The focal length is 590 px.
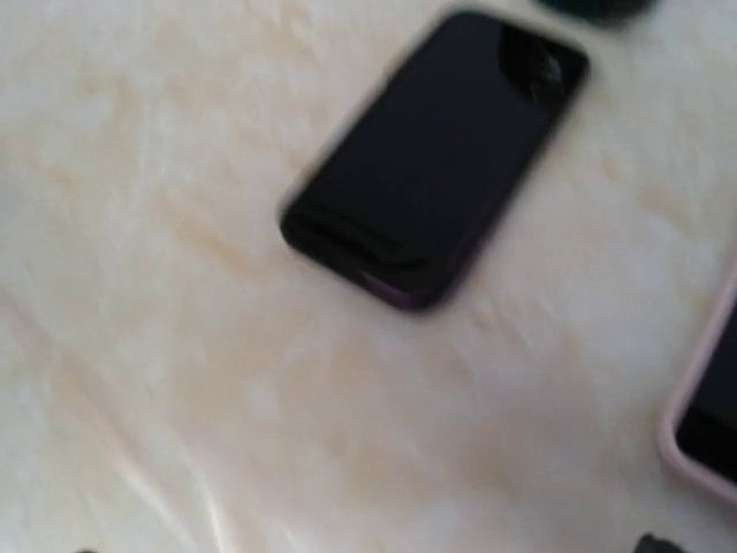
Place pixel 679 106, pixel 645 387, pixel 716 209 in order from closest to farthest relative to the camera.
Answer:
pixel 645 387
pixel 716 209
pixel 679 106

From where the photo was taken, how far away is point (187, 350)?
8.79 inches

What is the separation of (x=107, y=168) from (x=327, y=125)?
0.11 meters

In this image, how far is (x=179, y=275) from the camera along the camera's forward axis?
0.777 ft

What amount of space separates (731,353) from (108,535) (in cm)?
23.7

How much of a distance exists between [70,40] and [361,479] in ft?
0.95

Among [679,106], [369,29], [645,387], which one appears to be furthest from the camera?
[369,29]

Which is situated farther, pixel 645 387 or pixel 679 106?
pixel 679 106

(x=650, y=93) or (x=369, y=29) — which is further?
(x=369, y=29)

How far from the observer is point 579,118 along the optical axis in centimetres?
24.8

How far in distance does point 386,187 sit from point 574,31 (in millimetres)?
134

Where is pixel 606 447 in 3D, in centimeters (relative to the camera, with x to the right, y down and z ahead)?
(8.5, 6.0, 19.3)

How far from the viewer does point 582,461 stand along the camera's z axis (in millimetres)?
192

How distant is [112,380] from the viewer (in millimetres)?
222

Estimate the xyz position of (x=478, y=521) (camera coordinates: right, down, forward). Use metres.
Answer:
(0.039, 0.083, 0.188)

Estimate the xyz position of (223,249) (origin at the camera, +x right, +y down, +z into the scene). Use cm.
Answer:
(-5.7, -1.1, 24.0)

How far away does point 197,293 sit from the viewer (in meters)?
0.23

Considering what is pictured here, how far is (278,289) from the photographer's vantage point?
0.23 metres

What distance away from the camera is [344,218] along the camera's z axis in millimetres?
228

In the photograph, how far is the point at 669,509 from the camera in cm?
18.1

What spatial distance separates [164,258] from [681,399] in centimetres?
20.8

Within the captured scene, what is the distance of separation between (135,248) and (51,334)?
0.05 metres
